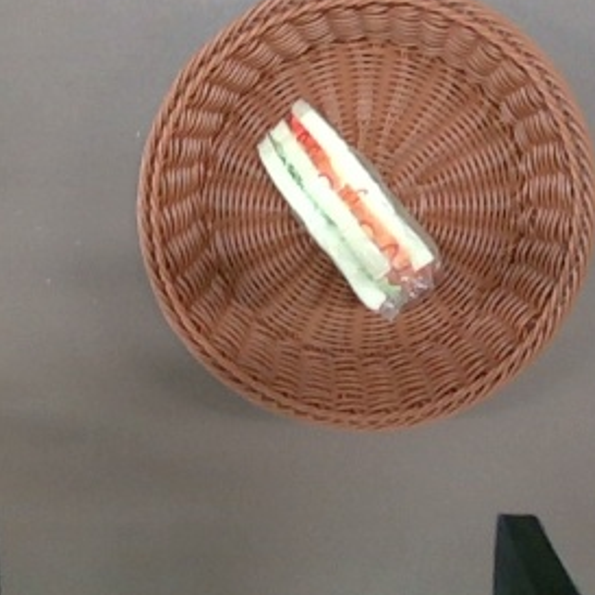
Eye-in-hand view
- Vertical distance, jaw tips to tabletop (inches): 17.3
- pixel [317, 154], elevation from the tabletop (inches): 2.5
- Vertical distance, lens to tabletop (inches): 23.1
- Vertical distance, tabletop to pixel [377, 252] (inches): 4.5
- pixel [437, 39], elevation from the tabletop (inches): 1.2
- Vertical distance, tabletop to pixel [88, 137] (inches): 0.0
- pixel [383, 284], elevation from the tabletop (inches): 4.9
